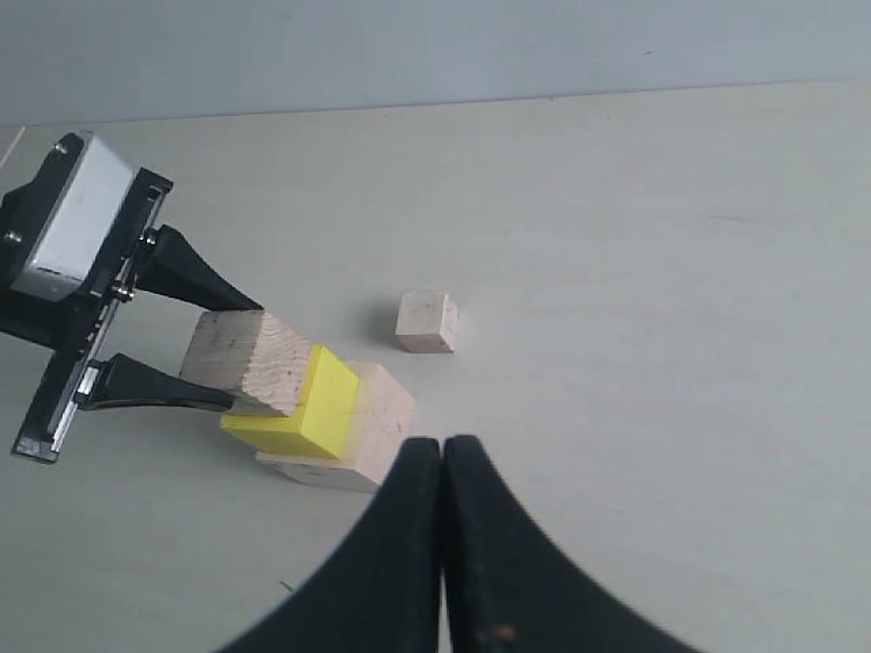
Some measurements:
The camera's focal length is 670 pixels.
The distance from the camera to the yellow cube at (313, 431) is 424 mm.
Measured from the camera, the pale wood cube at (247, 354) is 381 mm away.
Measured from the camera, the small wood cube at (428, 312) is 542 mm away.
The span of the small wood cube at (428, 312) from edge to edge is 49 mm.
